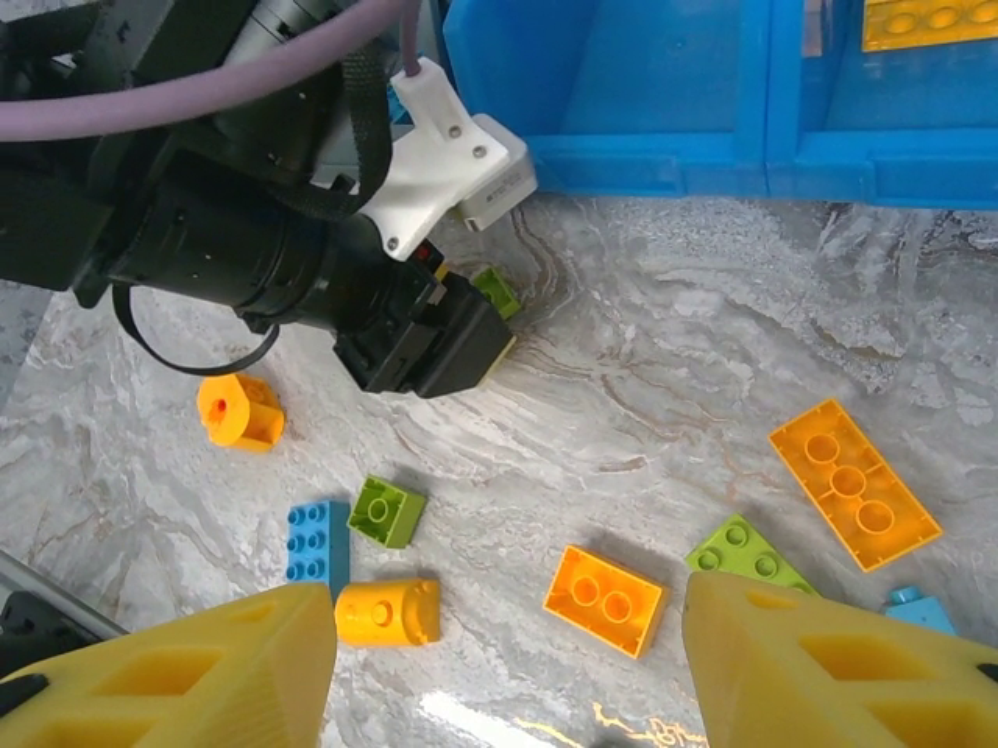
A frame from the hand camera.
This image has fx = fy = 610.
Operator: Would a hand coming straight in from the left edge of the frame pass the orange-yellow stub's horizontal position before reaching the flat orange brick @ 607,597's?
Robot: yes
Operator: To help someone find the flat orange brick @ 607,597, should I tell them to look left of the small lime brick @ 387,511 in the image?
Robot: no
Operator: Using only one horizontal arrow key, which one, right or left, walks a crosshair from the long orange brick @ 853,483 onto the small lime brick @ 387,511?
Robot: left
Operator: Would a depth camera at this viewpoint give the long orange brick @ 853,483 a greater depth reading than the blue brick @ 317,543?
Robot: no
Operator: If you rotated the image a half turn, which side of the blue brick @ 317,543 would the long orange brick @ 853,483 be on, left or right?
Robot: left
